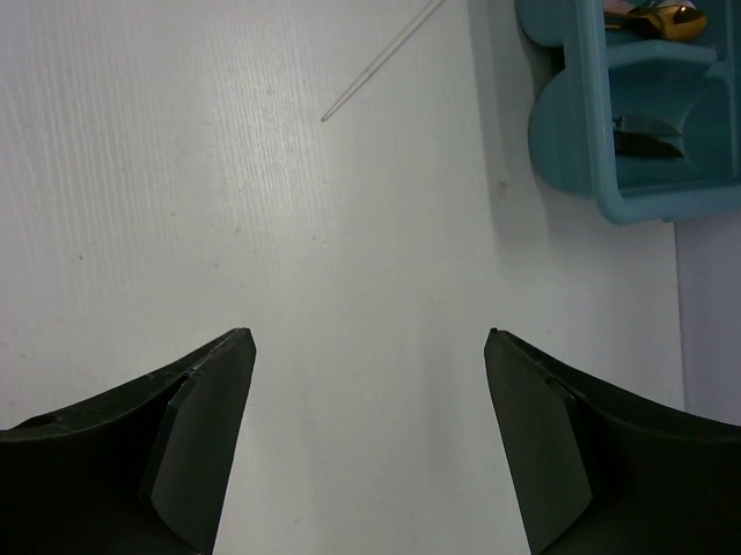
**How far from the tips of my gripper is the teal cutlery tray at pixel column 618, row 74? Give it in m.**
Around 0.398 metres, I'd say.

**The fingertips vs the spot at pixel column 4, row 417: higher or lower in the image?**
The fingertips are higher in the image.

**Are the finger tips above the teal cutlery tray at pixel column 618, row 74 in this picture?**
No.

